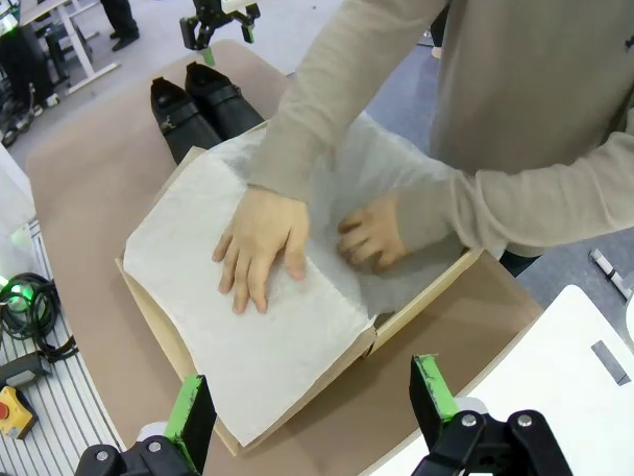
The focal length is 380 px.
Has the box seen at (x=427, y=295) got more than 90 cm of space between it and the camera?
no
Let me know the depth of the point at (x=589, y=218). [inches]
13.3 in
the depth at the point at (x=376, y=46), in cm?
39.7 cm
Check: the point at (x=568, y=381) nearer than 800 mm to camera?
yes
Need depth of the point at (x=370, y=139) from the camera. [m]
0.548 m
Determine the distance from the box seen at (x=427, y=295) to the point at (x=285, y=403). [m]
0.196 m
